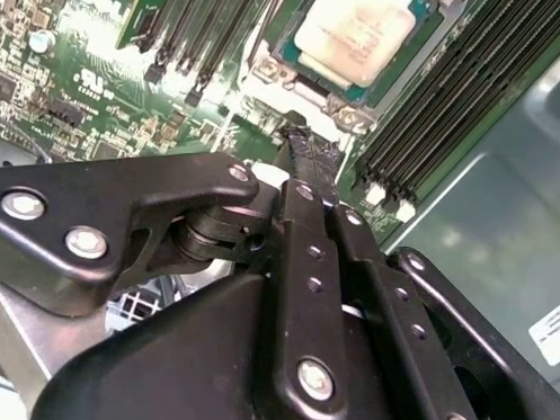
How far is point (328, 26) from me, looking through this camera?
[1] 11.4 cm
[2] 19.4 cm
2
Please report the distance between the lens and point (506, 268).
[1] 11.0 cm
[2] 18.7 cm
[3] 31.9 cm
2
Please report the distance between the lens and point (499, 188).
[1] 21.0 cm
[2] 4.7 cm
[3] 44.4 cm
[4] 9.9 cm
1
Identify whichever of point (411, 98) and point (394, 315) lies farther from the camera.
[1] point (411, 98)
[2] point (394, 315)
1
